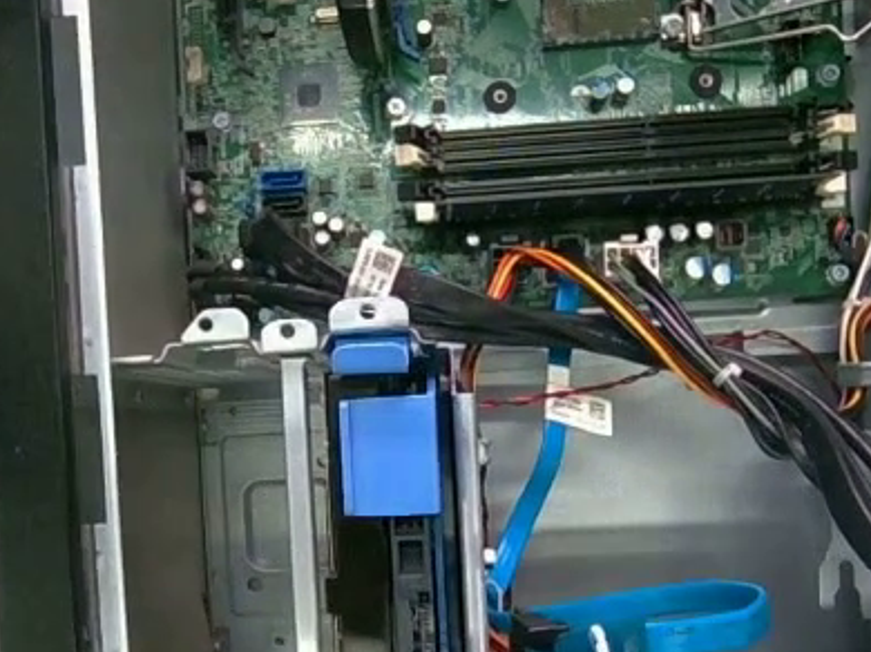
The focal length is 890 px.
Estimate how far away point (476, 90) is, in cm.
33.1
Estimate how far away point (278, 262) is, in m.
0.290
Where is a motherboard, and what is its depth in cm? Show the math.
Location: (458, 74)
Edge pixels: (184, 96), (845, 96)
Apparent size = 845 - 184 = 661 px
True size ≈ 24.5 cm
Distance from the camera = focal length · true size / apparent size = 890 · 24.5 / 661 = 33.0 cm
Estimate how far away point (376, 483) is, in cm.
19.6
